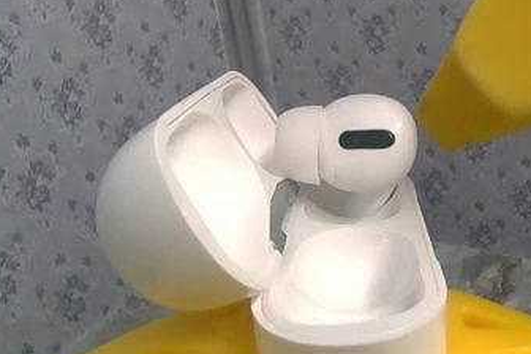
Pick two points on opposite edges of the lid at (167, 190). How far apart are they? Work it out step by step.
Real size ≈ 2.1 cm
Opposite edges: (100, 190), (272, 190)
Apparent size = 272 - 100 = 172 px
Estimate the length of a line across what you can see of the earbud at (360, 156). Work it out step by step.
Real size ≈ 1.8 cm
Opposite edges: (274, 156), (414, 156)
Apparent size = 414 - 274 = 140 px
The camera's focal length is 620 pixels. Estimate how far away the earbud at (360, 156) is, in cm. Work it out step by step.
Depth = focal length · real size / apparent size = 620 · 1.8 / 140 = 8.0 cm
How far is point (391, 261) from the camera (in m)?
0.070
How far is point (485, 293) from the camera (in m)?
0.615
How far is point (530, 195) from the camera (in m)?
0.717
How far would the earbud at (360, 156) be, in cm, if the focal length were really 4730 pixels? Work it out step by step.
Depth = focal length · real size / apparent size = 4730 · 1.8 / 140 = 60.8 cm
